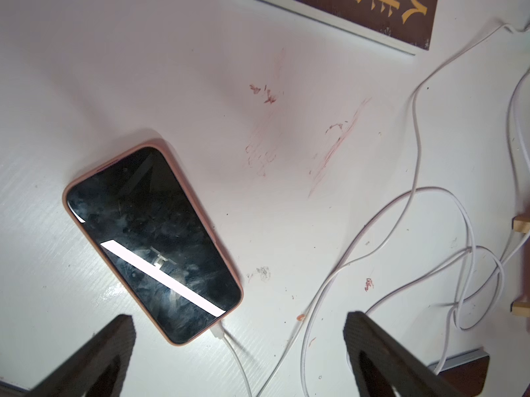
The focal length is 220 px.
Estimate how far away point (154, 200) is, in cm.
16.6
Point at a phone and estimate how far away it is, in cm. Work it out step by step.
Location: (132, 207)
Opposite edges: (105, 163), (216, 320)
Apparent size = sqrt((216 - 105)^2 + (320 - 163)^2) = 192 px
Actual size ≈ 14.9 cm
Distance from the camera = focal length * actual size / apparent size = 220 * 14.9 / 192 = 17.1 cm
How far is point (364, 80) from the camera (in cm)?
21.9
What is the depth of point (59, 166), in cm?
15.1
